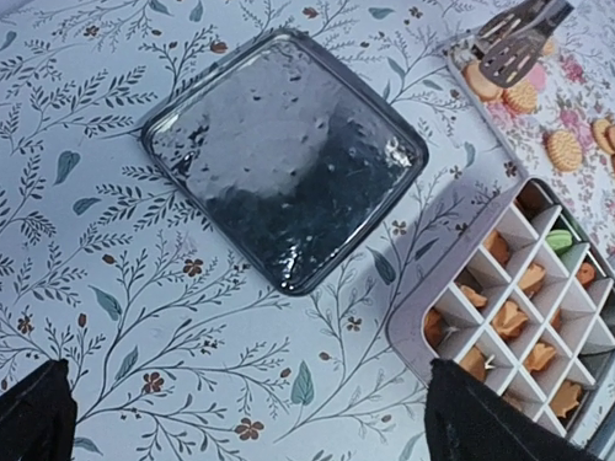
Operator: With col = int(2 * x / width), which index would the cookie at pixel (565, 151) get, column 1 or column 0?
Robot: column 1
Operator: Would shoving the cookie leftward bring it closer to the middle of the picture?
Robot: yes
